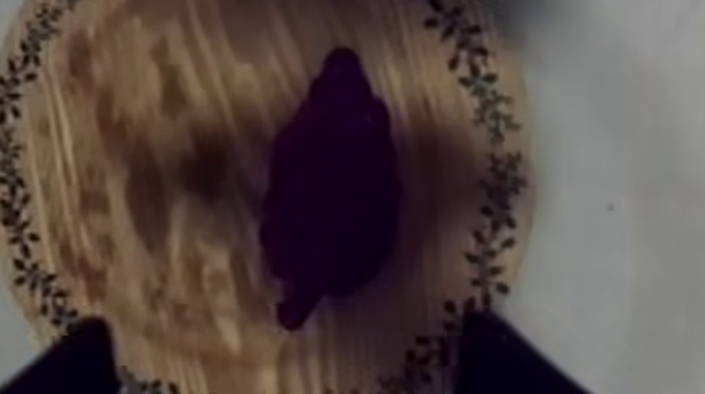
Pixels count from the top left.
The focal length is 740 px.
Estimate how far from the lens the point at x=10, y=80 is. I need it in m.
Around 0.385 m.
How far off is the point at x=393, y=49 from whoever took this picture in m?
The point at x=393, y=49 sits about 0.353 m away.
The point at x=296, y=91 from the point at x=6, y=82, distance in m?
Somewhere around 0.173 m.
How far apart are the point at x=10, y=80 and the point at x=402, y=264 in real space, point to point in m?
Close to 0.243 m.
